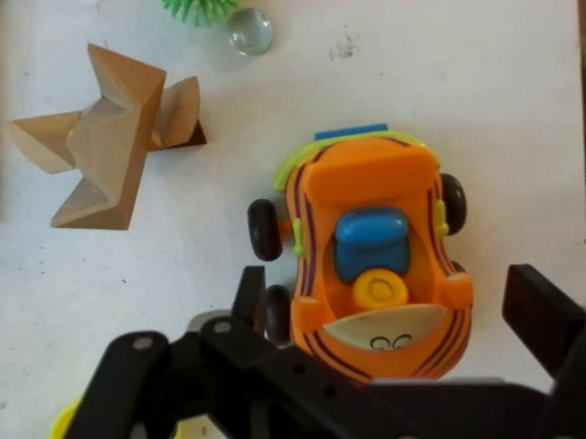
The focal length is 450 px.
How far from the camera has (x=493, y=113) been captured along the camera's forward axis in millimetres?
211

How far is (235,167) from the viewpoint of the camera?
0.706 ft

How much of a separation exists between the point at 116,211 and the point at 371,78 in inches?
4.99

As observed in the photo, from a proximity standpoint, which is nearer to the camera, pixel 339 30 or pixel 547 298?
pixel 547 298

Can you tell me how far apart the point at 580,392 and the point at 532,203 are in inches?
6.21

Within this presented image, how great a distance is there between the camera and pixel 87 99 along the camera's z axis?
0.209 metres

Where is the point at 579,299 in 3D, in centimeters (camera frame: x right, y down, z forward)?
(14.9, 4.2, 22.9)

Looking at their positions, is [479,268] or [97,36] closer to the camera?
[97,36]

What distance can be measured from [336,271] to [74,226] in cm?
9.7

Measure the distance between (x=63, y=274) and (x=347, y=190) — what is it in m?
0.152

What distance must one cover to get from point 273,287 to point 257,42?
4.45 inches

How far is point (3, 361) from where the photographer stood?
0.764 feet

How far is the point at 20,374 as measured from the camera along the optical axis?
23.4 centimetres

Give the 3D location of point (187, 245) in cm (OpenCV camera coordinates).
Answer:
(-5.2, 1.3, 22.2)

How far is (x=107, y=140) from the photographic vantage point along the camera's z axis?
15.1 centimetres

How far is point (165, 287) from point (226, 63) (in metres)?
0.113

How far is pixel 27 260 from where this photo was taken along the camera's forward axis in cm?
22.3

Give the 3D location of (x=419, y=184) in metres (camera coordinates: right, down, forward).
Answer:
(0.046, -0.013, 0.164)

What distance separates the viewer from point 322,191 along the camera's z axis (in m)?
0.160

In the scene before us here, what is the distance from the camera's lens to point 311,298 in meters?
0.170

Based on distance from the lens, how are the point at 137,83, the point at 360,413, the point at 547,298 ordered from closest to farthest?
the point at 360,413, the point at 547,298, the point at 137,83

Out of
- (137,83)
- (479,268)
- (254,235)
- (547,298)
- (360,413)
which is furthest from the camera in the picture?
(479,268)

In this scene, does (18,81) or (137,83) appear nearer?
(137,83)
